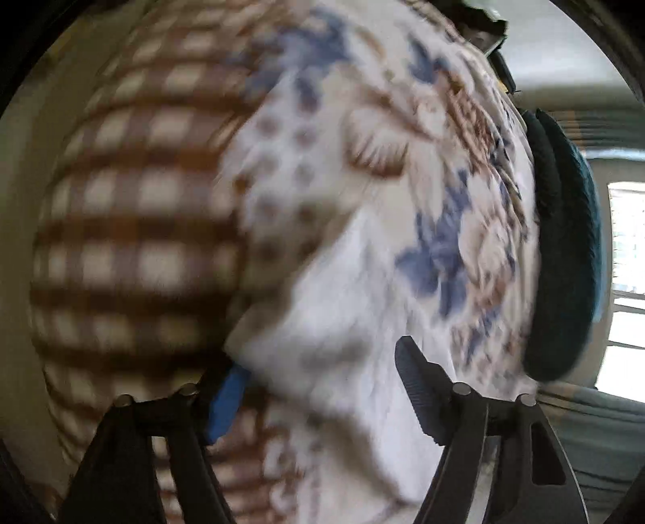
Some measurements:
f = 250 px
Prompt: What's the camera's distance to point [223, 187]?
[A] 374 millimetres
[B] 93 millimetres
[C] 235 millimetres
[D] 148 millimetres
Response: B

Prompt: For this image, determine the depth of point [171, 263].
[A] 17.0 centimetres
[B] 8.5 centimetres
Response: B

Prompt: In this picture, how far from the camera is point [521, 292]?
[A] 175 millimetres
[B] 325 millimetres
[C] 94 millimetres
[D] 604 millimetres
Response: B

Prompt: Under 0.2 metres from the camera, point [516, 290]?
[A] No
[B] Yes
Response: A

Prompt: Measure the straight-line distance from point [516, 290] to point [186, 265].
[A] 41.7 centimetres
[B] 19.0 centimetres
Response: A

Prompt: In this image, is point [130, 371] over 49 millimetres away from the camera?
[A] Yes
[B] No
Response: A

